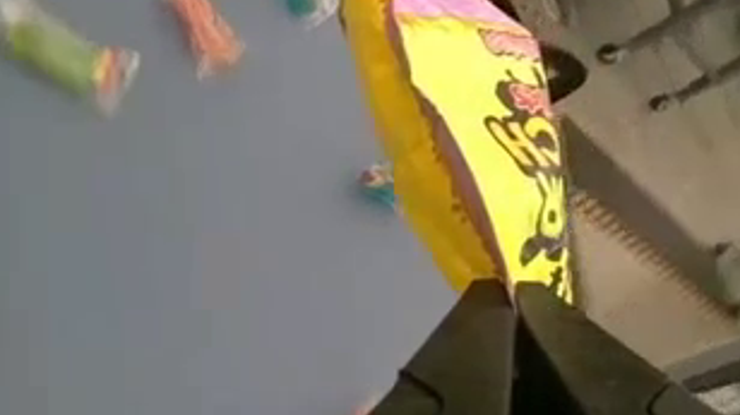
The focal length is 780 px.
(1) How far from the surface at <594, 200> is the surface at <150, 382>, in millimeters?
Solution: 2862
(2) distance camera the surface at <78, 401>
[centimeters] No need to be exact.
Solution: 34
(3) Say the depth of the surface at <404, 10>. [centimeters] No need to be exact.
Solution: 12
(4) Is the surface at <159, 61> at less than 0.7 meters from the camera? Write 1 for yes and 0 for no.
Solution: 1
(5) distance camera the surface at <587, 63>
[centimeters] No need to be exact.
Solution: 369
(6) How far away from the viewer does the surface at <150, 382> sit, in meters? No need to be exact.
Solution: 0.37
